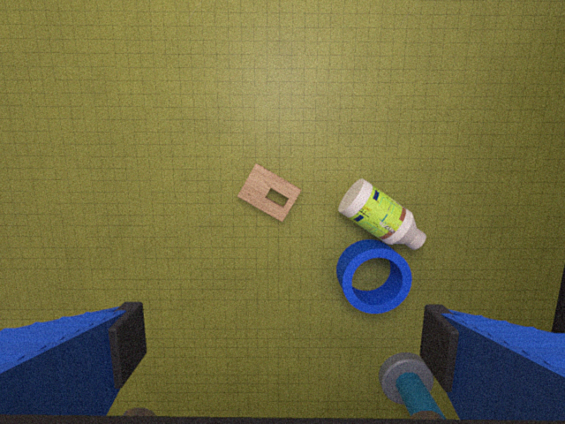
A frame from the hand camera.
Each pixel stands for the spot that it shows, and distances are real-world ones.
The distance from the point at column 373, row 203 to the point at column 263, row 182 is 16.1 cm.
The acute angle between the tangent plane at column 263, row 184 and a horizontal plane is 0°.
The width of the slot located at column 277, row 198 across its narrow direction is 1.7 cm.
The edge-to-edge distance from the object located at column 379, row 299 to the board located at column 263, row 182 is 11.2 cm.
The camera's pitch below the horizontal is 79°.
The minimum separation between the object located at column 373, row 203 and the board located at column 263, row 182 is 6.3 cm.
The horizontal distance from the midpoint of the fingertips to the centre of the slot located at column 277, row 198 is 0.9 cm.
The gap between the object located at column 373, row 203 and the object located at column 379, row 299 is 0.5 cm.
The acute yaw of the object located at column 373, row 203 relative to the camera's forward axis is 54°.
